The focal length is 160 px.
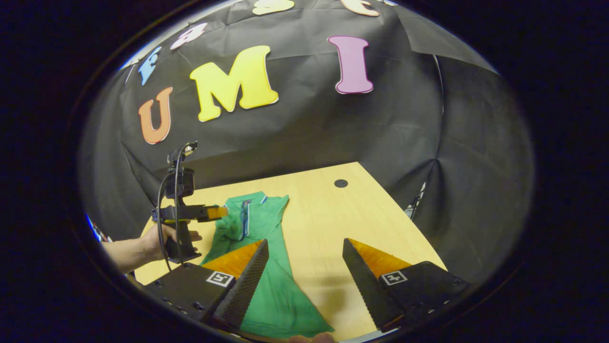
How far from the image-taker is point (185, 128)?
47.7cm

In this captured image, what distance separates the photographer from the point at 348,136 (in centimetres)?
61.2

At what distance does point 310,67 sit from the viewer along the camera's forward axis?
417mm

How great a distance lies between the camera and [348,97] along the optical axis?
0.49 meters

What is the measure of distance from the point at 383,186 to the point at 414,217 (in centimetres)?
41.7

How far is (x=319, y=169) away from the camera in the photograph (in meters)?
0.69

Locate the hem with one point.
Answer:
(285, 314)

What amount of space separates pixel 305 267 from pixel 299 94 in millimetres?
601

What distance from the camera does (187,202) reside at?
55.1cm

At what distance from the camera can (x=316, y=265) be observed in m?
0.30

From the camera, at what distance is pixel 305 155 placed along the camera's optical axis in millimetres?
648

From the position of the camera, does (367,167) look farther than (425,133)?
Yes

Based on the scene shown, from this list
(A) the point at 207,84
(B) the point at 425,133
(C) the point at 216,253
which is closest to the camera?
(C) the point at 216,253

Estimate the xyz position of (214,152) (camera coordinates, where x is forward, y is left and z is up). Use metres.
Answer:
(0.560, 0.383, 0.109)

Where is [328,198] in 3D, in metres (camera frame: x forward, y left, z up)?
(0.517, -0.079, -0.090)

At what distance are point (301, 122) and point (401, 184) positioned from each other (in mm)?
579

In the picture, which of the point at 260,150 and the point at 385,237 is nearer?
the point at 385,237

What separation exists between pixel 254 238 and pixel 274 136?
16.35 inches
